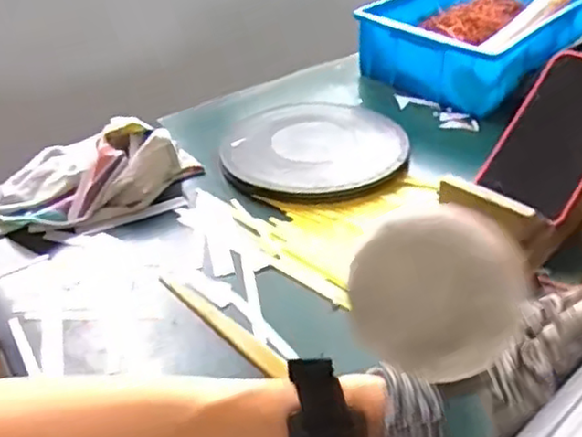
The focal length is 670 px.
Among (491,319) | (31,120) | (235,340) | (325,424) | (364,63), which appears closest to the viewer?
(491,319)

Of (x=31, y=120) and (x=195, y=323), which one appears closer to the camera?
(x=195, y=323)

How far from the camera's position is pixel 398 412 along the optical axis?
0.313 meters

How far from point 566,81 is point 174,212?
38.8cm

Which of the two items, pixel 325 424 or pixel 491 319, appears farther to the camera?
pixel 325 424

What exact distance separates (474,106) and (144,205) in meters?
0.379

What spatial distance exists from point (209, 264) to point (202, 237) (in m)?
0.035

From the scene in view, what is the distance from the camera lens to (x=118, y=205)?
623 millimetres

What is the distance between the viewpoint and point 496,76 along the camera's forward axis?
0.744m

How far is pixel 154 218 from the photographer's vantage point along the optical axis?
632 millimetres

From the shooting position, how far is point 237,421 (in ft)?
1.032

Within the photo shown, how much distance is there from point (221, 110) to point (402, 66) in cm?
22.4

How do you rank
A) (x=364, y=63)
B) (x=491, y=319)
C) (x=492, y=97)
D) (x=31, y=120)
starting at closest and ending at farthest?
1. (x=491, y=319)
2. (x=492, y=97)
3. (x=364, y=63)
4. (x=31, y=120)

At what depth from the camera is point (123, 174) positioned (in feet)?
2.018

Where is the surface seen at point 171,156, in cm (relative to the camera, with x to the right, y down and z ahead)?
(-11.6, -6.0, 63.9)

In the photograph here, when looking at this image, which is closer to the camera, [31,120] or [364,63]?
[364,63]

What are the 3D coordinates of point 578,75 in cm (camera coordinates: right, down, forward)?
(26.5, -13.4, 63.8)

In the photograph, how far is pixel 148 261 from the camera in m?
0.578

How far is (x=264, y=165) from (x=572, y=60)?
0.986 ft

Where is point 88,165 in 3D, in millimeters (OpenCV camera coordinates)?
(-194, -50, 624)

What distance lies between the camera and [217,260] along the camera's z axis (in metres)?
0.572

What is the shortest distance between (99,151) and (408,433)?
1.381ft

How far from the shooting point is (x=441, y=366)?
0.584 feet
